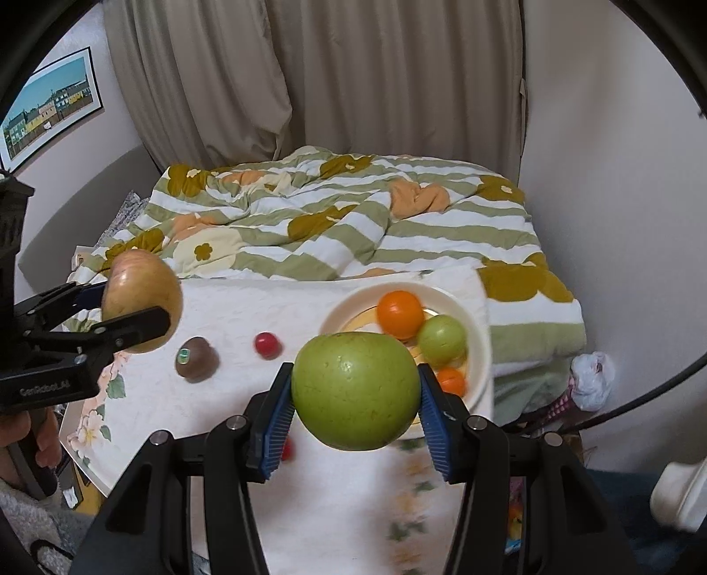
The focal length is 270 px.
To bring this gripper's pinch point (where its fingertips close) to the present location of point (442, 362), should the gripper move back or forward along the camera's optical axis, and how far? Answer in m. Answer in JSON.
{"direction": "forward", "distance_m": 0.145}

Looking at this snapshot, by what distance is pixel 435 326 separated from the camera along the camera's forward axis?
277mm

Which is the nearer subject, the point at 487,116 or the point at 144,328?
the point at 144,328

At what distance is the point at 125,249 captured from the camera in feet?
2.677

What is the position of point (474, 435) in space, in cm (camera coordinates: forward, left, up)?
(6.7, -3.5, -3.9)

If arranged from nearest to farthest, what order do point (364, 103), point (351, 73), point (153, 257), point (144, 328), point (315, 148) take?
1. point (144, 328)
2. point (153, 257)
3. point (351, 73)
4. point (364, 103)
5. point (315, 148)

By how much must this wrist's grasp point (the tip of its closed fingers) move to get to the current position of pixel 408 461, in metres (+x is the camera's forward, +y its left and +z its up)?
(0.109, -0.053, -0.125)

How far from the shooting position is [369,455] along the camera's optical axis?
24.7cm

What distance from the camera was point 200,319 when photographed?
39.0cm

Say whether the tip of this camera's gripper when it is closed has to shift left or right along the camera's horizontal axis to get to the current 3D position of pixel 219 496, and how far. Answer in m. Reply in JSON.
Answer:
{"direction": "left", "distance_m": 0.032}

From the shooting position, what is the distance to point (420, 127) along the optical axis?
1.105 m

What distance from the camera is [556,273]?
2.595ft

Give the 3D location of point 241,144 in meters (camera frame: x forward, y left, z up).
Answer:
(1.170, 0.594, 0.829)

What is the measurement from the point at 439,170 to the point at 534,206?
0.445 meters

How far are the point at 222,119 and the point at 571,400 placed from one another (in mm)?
1826

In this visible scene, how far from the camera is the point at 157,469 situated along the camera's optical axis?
47mm

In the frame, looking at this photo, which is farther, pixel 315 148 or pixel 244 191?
pixel 315 148

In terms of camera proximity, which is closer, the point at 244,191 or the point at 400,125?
the point at 244,191

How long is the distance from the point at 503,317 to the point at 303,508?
0.456 m

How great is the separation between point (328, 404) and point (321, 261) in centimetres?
56.1

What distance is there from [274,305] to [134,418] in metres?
0.295

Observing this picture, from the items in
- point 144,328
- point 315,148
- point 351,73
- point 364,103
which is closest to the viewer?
point 144,328

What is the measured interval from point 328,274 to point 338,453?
1.447 feet

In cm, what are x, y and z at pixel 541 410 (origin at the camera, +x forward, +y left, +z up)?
(60.0, -53.8, -31.2)

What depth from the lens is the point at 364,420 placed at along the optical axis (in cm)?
8.5

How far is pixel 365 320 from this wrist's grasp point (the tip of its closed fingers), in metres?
0.219

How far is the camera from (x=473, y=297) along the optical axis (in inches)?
13.68
